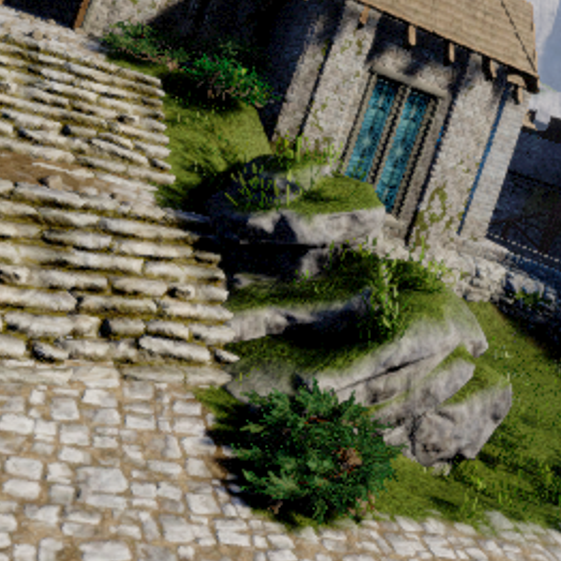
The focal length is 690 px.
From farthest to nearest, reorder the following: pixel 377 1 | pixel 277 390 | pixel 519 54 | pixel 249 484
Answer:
pixel 519 54 → pixel 377 1 → pixel 277 390 → pixel 249 484

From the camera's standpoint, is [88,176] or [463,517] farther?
[88,176]

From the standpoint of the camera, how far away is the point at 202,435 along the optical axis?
9.71 metres

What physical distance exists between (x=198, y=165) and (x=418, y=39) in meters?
6.74

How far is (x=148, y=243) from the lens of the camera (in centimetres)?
1174

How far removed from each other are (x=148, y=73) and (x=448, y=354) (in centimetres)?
935

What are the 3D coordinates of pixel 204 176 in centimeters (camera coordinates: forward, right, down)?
(1436, -146, -216)

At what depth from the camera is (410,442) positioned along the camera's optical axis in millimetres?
11792

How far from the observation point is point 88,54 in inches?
611

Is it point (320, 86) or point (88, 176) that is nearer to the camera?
point (88, 176)

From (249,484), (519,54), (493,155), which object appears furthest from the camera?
(493,155)

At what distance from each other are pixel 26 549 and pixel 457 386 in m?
6.54

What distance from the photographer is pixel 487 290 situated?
67.9 ft

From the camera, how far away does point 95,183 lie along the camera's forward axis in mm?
12528

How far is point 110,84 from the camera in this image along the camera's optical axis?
14.6 m

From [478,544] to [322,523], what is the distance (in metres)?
2.31

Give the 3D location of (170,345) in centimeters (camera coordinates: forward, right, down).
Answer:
(1060, -142, 79)

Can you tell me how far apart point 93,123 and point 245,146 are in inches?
135

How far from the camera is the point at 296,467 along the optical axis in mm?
9203

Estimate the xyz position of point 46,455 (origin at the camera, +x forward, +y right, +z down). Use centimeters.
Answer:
(855, -232, 168)

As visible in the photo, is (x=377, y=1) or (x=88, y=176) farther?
(x=377, y=1)

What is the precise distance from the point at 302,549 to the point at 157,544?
162 centimetres

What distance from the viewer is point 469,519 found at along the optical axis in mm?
10328
